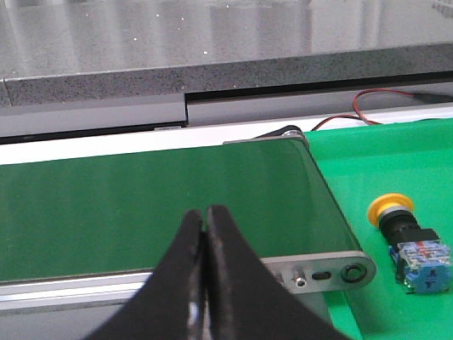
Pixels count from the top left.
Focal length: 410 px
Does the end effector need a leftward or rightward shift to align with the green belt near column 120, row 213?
left
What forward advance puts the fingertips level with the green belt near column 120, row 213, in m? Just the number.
0.146
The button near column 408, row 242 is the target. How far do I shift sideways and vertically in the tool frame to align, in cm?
13.3 right, then 9.7 down
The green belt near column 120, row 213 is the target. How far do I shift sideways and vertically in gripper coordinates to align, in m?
0.058 left, then 0.083 down
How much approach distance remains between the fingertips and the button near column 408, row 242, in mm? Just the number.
131
